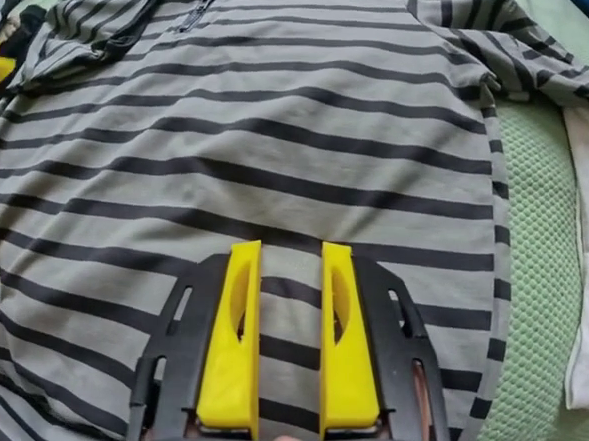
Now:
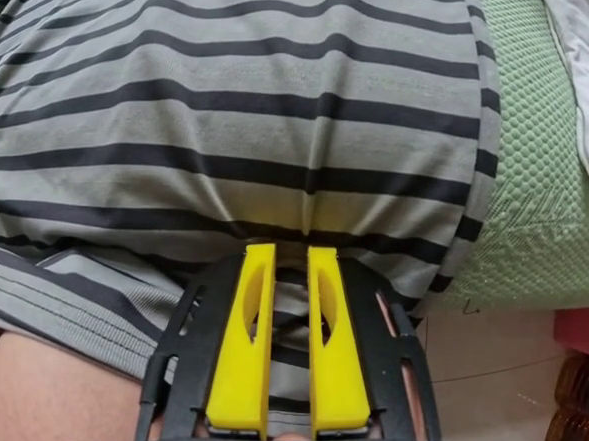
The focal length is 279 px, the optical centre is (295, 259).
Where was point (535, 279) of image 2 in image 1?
out of view
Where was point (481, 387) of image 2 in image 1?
out of view
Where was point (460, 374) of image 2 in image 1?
out of view
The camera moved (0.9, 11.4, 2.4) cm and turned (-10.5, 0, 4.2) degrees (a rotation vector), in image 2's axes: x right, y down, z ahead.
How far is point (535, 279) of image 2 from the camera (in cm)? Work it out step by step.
Match in image 1: out of view, so can't triangulate
Depth by eye: about 14.4 cm
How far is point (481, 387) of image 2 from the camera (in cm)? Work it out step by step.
Match in image 1: out of view, so can't triangulate
Depth by eye: about 54.1 cm
